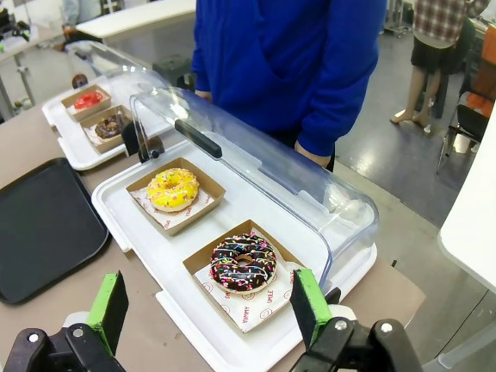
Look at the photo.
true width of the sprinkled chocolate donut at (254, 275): 0.09 meters
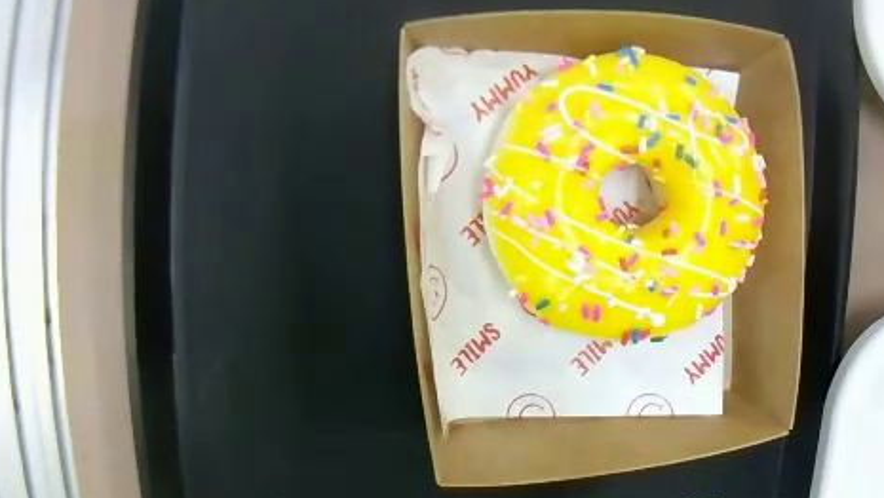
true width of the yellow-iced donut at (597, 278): 0.09 meters
